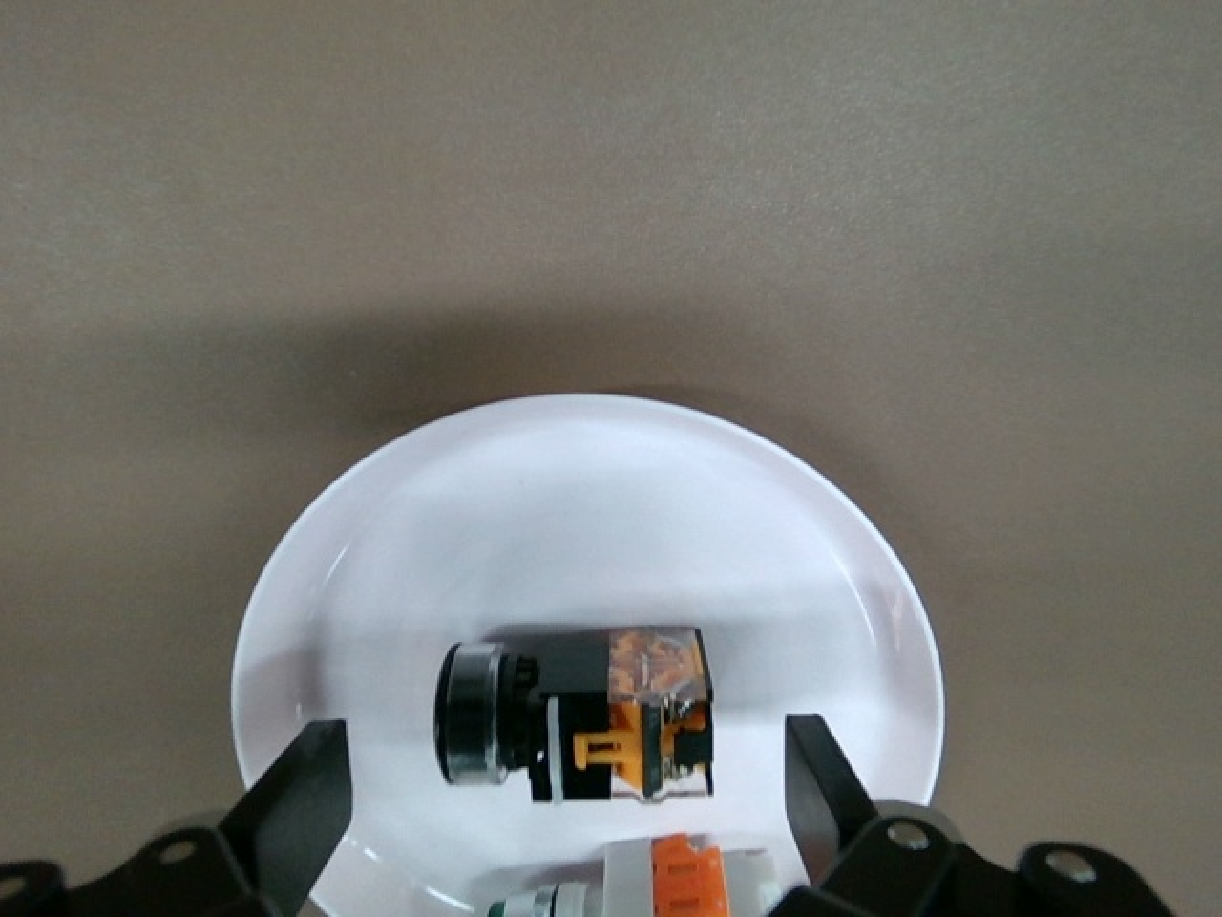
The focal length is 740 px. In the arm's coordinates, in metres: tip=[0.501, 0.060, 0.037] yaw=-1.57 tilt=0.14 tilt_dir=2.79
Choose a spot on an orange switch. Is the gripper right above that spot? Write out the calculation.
Orange switch: at (575, 717)
Going straight down, the gripper lands at: (569, 708)
Error right in the picture ≈ 0.002 m
Error up in the picture ≈ -0.003 m
Picture right, in the arm's axes = (cos(yaw), sin(yaw)) = (cos(-1.57), sin(-1.57)) = (0.001, -1.000)
Picture up, in the arm's axes = (-sin(yaw), cos(yaw)) = (1.000, 0.001)
Move = error right × picture right + error up × picture up = 0.002 × (0.001, -1.000) + (-0.003) × (1.000, 0.001) = (-0.003, -0.002) m
New position = tip + move = (0.501, 0.060) + (-0.003, -0.002) = (0.498, 0.058) m
Length of the move = √((-0.003)² + (-0.002)²) = 0.004 m
Lined up (within 0.02 m)? 0.004 < 0.02, so yes
